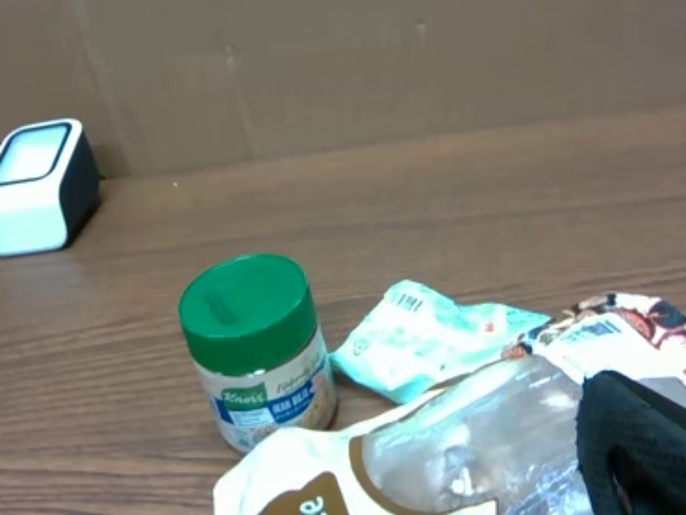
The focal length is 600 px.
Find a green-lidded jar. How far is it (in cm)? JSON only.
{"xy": [247, 304], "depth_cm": 28.5}
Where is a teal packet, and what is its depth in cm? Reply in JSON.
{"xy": [423, 339], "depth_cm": 32.9}
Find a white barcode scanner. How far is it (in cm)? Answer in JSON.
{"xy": [36, 199], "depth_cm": 54.2}
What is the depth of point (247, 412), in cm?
28.5
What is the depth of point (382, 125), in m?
0.621
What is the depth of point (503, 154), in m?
0.550
